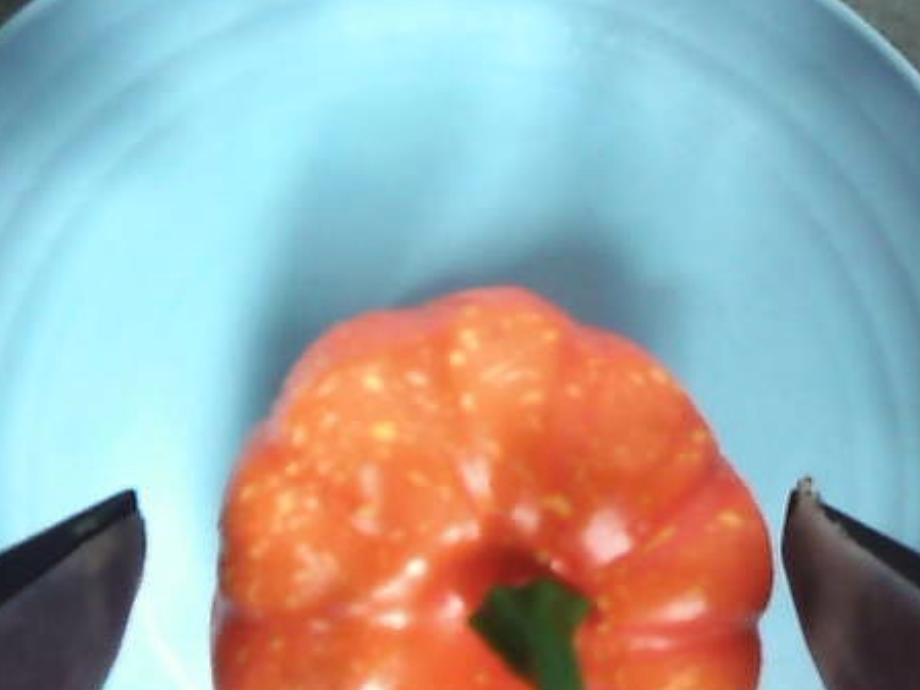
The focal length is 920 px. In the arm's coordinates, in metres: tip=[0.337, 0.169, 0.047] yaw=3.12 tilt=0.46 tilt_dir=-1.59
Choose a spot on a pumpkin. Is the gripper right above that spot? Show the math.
Pumpkin: at (502, 635)
Spot straight below the gripper: (465, 515)
Gap right in the picture ≈ 0.004 m
Gap up in the picture ≈ -0.010 m
Picture right, in the arm's axes = (cos(yaw), sin(yaw)) = (cos(3.12), sin(3.12)) = (-1.000, 0.022)
Picture up, in the arm's axes = (-sin(yaw), cos(yaw)) = (-0.022, -1.000)
Move = gap right × picture right + gap up × picture up = 0.004 × (-1.000, 0.022) + (-0.010) × (-0.022, -1.000) = (-0.004, 0.010) m
New position = tip + move = (0.337, 0.169) + (-0.004, 0.010) = (0.333, 0.179) m
Distance to move = √((-0.004)² + 0.010²) = 0.011 m
Lined up (within 0.02 m)? 0.011 < 0.02, so yes
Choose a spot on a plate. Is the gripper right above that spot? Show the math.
Plate: at (62, 216)
Spot straight below the gripper: (465, 515)
Gap right in the picture ≈ -0.070 m
Gap up in the picture ≈ 0.047 m
Picture right, in the arm's axes = (cos(yaw), sin(yaw)) = (cos(3.12), sin(3.12)) = (-1.000, 0.022)
Picture up, in the arm's axes = (-sin(yaw), cos(yaw)) = (-0.022, -1.000)
Move = gap right × picture right + gap up × picture up = -0.070 × (-1.000, 0.022) + 0.047 × (-0.022, -1.000) = (0.069, -0.049) m
New position = tip + move = (0.337, 0.169) + (0.069, -0.049) = (0.406, 0.120) m
Distance to move = √(0.069² + (-0.049)²) = 0.085 m
Lined up (within 0.02 m)? 0.085 ≥ 0.02, so no
